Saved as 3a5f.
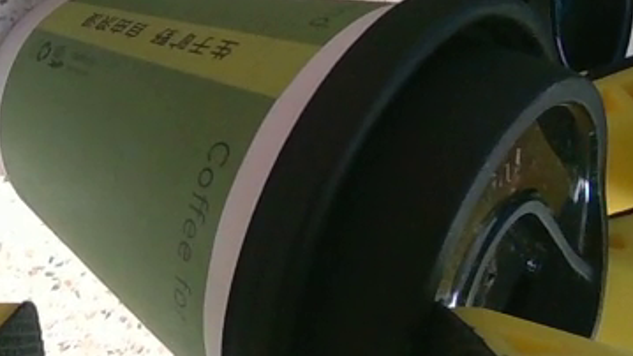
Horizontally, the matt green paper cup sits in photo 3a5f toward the left.
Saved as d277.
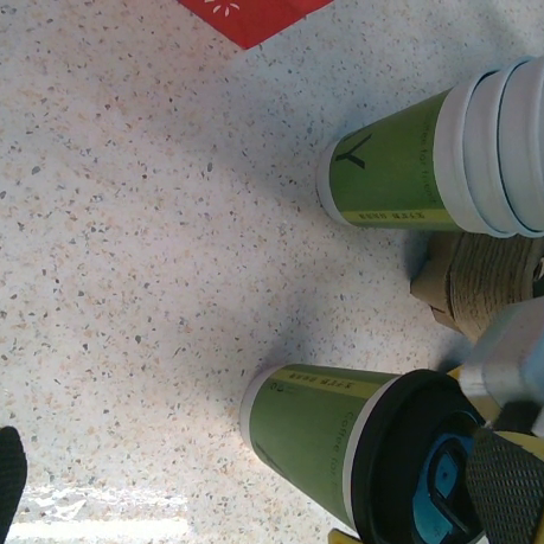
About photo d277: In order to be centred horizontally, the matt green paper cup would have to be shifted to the left.
